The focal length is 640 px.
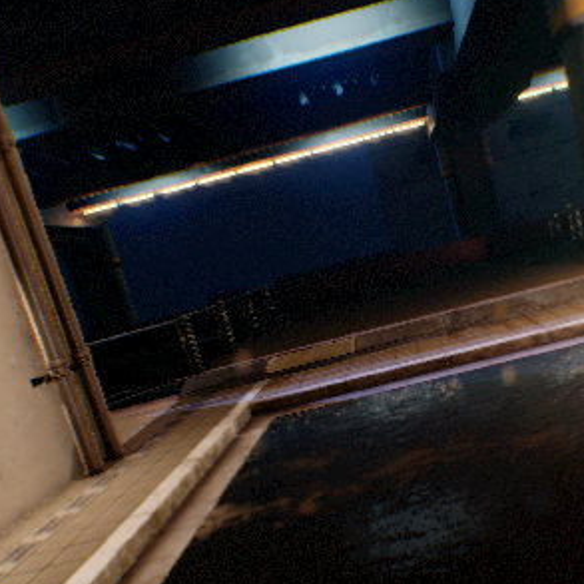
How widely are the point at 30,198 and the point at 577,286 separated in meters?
8.38

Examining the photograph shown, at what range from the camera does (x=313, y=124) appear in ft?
108

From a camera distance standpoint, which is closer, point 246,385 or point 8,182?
point 8,182

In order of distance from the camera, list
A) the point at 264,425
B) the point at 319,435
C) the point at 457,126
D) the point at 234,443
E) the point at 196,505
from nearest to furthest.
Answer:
the point at 196,505
the point at 319,435
the point at 234,443
the point at 264,425
the point at 457,126

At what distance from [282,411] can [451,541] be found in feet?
17.5

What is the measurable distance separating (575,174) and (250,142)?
3041 centimetres

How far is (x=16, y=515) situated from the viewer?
6.65 m

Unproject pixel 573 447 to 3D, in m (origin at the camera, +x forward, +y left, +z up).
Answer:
(4.78, -2.28, -1.26)

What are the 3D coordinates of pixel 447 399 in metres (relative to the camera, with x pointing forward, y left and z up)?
(7.28, -1.86, -1.29)

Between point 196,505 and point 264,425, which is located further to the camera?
point 264,425

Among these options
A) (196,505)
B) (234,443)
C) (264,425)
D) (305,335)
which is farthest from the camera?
(305,335)

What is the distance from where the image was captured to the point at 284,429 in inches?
320

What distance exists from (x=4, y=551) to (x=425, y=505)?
3.77 m

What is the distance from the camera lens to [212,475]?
22.8ft

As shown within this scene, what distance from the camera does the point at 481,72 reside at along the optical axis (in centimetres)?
2579

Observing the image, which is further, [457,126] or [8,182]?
[457,126]

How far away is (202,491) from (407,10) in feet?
61.7

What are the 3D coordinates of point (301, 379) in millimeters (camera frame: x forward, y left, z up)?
(10084, -206, -1421)

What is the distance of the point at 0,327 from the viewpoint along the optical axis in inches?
292

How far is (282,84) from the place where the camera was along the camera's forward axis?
2374 centimetres

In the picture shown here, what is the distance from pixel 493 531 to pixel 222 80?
67.1 ft

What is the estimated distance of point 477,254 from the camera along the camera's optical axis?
21015 millimetres

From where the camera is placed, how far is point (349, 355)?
35.8 feet
